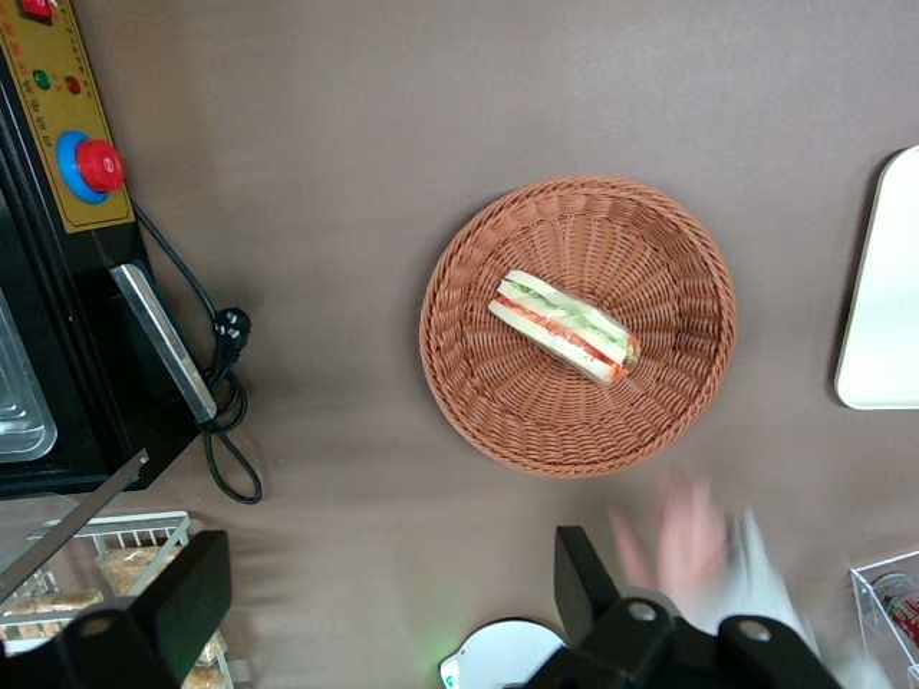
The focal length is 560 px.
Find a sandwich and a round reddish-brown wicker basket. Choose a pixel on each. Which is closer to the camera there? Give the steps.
Sandwich: pixel (563, 325), depth ~ 48.1 cm
Round reddish-brown wicker basket: pixel (659, 259), depth ~ 53.8 cm
Compare the depths: 48.1 < 53.8
Answer: sandwich
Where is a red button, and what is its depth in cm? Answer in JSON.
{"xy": [89, 165], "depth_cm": 45.3}
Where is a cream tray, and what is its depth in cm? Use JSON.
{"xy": [883, 302], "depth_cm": 55.5}
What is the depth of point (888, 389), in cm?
58.6
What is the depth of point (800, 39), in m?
0.485
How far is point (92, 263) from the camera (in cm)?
45.6
